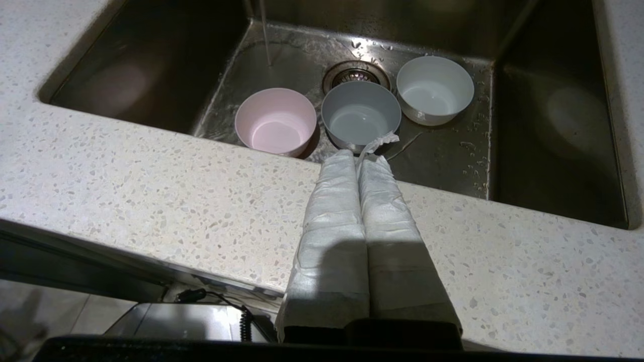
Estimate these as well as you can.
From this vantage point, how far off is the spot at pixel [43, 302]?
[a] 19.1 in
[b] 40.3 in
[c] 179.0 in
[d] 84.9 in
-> b
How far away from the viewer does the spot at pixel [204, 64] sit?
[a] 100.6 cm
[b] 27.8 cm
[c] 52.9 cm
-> c
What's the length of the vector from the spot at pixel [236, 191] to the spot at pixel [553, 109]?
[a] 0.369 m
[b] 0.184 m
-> a
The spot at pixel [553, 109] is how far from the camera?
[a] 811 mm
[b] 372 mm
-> b
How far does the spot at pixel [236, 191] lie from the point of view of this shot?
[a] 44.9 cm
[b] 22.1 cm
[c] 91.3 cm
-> b
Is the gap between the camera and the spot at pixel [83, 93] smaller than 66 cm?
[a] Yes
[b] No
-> a
